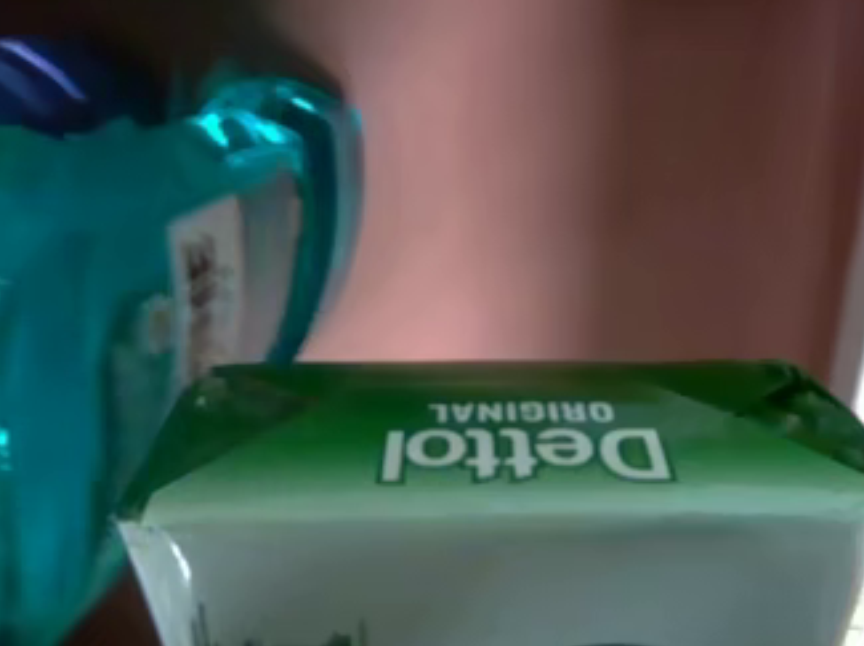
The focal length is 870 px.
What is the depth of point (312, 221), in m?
0.168
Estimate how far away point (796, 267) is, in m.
0.199
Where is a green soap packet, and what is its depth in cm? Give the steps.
Position in the image: (503, 567)
Edge pixels: (150, 602), (852, 602)
Apparent span = 852 − 150 = 702 px
True span ≈ 5.0 cm
Distance = focal length × true span ÷ apparent span = 870 × 5.0 ÷ 702 = 6.2 cm
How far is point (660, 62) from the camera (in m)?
0.186
